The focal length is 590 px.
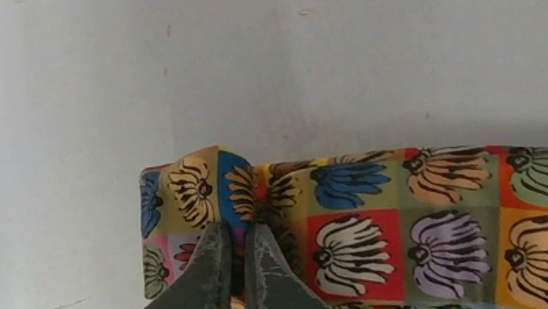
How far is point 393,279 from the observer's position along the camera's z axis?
13.4 cm

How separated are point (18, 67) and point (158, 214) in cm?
15.0

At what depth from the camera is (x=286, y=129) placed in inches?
6.74

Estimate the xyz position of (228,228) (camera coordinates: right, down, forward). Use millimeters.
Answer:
(-11, 17, 138)

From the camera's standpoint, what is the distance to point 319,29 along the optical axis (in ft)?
0.550

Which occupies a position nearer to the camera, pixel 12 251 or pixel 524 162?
pixel 524 162

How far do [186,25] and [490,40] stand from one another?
0.102 m

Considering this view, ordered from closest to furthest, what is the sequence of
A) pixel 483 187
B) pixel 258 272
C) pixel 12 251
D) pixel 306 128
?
pixel 258 272 → pixel 483 187 → pixel 306 128 → pixel 12 251

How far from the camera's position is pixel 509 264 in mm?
125

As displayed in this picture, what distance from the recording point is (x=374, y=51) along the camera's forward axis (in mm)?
157

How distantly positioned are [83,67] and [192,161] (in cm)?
10.5

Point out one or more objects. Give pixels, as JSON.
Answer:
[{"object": "tie", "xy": [514, 248]}]

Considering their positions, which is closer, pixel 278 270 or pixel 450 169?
pixel 278 270

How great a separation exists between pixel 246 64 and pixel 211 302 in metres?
0.104

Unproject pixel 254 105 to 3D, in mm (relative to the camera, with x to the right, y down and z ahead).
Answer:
(-6, -15, 179)

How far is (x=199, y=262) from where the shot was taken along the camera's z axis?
0.371 feet

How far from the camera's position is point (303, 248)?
0.143 meters

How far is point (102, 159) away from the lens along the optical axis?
221 millimetres
